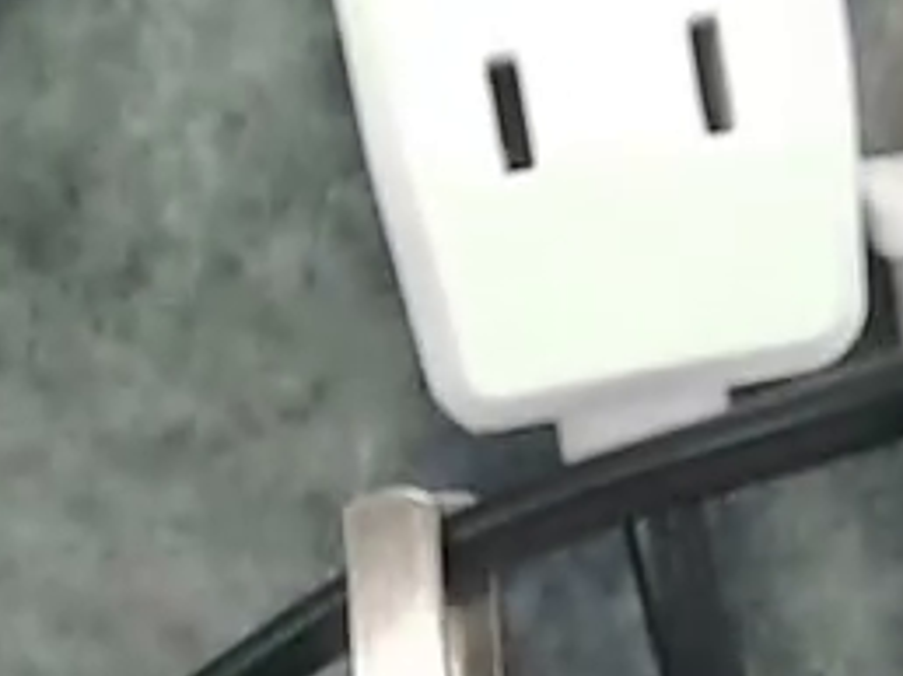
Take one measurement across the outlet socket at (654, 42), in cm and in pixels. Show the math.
Actual size ≈ 3.0 cm
Opposite edges: (351, 90), (846, 12)
Size in pixels = √((846 − 351)² + (90 − 12)²) = 501 px
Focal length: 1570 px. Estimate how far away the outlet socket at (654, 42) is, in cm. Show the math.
Distance from the camera = focal length × actual size ÷ size in pixels = 1570 × 3.0 ÷ 501 = 9.4 cm
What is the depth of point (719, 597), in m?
0.11
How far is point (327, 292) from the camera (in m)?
0.12
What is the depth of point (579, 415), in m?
0.10
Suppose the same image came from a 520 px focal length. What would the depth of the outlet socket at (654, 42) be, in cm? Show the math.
Distance from the camera = focal length × actual size ÷ size in pixels = 520 × 3.0 ÷ 501 = 3.1 cm
